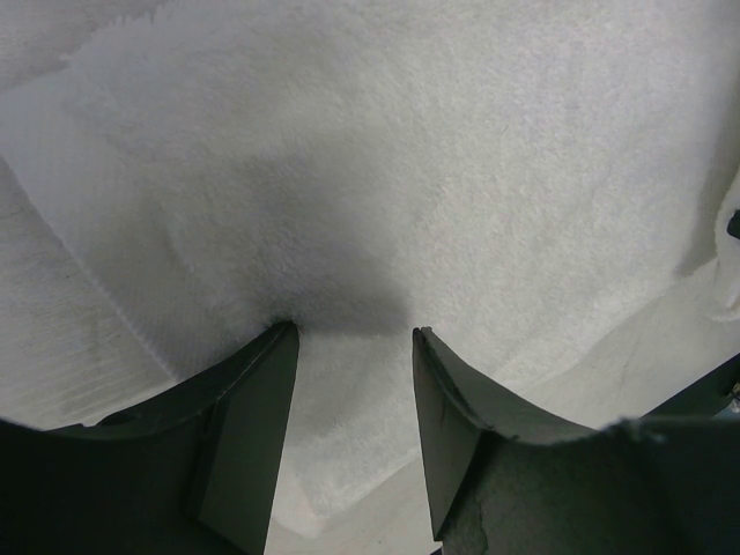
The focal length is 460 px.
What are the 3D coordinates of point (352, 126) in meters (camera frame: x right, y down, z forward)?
(-0.004, -0.042, 0.121)

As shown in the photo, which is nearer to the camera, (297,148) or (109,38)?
(109,38)

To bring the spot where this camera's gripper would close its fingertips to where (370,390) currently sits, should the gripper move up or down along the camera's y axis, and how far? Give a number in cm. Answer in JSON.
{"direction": "down", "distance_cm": 2.5}

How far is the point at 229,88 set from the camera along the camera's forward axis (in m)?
0.10

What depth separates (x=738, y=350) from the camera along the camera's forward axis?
46.2cm

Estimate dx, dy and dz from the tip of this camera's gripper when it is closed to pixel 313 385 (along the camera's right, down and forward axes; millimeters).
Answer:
(-14, 20, 15)

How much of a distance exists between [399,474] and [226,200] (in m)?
0.19

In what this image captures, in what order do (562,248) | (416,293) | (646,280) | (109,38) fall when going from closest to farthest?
(109,38)
(416,293)
(562,248)
(646,280)

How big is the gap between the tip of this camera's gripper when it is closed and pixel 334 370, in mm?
22

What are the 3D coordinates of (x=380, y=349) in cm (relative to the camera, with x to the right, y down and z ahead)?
(0.5, 2.5, 16.9)

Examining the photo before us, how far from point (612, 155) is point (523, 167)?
4.6 cm

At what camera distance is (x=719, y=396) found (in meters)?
0.52

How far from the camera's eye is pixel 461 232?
0.16 meters

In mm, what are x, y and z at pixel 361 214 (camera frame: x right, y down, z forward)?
(-2, -20, 135)

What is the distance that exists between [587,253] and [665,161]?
5.2 cm

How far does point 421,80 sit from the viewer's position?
124 millimetres

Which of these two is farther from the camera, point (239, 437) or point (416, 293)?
point (416, 293)

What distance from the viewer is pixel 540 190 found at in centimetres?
16.4

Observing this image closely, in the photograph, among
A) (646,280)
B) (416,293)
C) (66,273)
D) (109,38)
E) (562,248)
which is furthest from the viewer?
(646,280)

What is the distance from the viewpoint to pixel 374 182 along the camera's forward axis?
0.13 metres

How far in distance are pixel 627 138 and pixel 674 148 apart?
0.111 ft

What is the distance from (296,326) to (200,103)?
0.07m

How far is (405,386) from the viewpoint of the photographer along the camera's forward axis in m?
0.19

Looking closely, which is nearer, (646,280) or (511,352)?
(511,352)

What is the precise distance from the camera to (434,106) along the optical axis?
5.12 inches

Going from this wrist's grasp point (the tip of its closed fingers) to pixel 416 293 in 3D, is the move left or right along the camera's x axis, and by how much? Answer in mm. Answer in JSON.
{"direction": "right", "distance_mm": 22}

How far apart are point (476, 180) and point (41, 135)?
0.12 m
